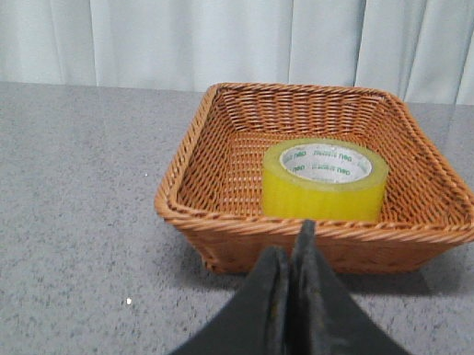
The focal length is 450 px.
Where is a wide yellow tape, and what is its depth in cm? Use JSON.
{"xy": [326, 184], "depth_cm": 35.7}
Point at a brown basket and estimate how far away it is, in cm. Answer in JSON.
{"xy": [209, 193], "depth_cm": 41.3}
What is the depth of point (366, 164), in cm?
40.3
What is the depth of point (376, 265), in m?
0.34
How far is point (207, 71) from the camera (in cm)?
75.7
